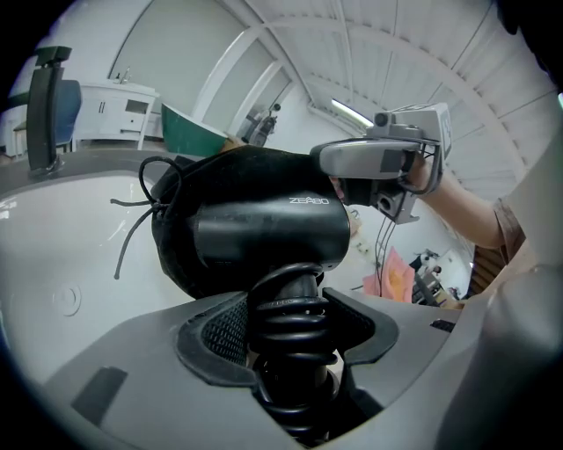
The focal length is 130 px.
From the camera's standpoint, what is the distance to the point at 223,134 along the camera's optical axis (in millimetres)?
2138

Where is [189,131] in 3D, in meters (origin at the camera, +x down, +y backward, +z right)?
(-1.364, -1.464, -1.409)

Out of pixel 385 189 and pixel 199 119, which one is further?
pixel 199 119

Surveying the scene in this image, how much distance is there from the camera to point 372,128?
0.470 ft

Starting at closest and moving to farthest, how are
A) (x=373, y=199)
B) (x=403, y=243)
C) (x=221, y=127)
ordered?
(x=373, y=199)
(x=221, y=127)
(x=403, y=243)

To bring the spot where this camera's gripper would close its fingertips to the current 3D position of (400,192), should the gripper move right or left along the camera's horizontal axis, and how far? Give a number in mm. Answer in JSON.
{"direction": "right", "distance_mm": 129}

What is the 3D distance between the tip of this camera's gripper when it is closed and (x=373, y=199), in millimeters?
151

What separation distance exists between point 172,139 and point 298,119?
3992 millimetres

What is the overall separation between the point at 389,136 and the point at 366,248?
4.793m

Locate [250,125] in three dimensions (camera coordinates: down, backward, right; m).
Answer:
(-2.632, -2.998, -0.946)

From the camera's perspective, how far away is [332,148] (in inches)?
3.72

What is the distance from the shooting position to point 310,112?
3887 millimetres

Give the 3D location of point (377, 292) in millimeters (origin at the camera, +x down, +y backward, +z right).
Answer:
(732, -1179, 986)

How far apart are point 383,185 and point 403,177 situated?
0.093 ft

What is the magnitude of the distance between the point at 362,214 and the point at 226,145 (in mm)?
4211

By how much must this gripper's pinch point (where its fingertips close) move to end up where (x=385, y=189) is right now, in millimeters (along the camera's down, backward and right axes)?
(-99, -38, 122)

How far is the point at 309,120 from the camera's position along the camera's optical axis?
400.8 cm

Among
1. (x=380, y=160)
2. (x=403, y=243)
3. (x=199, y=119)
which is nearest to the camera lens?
(x=380, y=160)

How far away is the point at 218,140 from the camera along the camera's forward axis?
2013 millimetres

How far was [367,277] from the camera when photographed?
59.04 inches

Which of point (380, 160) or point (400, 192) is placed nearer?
point (380, 160)

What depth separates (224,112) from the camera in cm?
219.8

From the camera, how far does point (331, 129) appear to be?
381.7 centimetres

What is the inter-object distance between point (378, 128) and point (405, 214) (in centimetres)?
11.8

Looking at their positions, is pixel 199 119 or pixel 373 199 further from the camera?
pixel 199 119

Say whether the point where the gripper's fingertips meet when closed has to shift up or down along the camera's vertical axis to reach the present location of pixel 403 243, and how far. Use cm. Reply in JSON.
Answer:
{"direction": "down", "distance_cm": 57.7}

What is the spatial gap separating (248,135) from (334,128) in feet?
9.304
